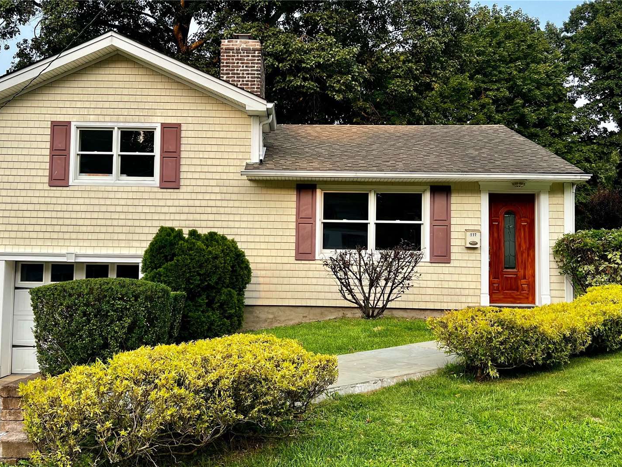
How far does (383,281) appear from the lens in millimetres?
9286

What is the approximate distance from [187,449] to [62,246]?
22.3ft

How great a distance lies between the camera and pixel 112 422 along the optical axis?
120 inches

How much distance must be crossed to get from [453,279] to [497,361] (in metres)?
4.42

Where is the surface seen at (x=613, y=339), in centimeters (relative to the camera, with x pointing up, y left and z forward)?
(-124, -354, 585)

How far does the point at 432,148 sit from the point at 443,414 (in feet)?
24.7

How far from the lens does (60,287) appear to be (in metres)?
4.95

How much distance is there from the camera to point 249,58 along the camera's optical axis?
10.3 m

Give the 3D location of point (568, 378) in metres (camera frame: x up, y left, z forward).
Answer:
(-1.45, -2.56, 4.97)

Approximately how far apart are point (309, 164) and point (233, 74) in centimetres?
273

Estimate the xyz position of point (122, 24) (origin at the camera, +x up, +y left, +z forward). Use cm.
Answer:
(851, 771, 1958)

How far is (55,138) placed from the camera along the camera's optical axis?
29.9ft

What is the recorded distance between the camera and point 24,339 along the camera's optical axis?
913cm

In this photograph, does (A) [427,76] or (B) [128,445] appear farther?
(A) [427,76]

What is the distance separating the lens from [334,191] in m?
9.52

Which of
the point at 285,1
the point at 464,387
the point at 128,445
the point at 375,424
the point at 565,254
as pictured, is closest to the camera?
the point at 128,445

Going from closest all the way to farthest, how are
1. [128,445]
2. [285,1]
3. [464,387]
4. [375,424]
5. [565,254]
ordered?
[128,445] < [375,424] < [464,387] < [565,254] < [285,1]

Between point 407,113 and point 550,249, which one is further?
point 407,113

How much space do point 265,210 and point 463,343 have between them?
204 inches

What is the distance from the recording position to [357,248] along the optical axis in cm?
894

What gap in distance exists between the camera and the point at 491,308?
5506 mm

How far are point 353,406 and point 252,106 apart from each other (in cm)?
629

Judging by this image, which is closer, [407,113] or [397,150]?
[397,150]
